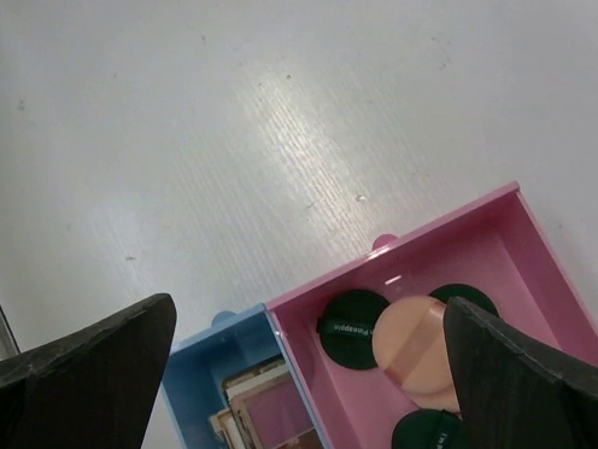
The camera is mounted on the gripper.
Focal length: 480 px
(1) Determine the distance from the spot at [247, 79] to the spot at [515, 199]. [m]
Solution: 0.217 meters
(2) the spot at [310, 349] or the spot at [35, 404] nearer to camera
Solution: the spot at [35, 404]
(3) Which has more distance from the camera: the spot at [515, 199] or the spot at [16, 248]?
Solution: the spot at [16, 248]
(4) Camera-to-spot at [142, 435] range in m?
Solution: 0.126 meters
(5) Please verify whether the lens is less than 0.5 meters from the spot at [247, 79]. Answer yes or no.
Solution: yes
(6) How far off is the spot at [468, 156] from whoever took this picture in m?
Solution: 0.323 meters
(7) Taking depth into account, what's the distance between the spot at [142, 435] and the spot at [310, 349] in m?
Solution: 0.184 meters
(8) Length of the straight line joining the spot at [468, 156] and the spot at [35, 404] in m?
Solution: 0.301 meters
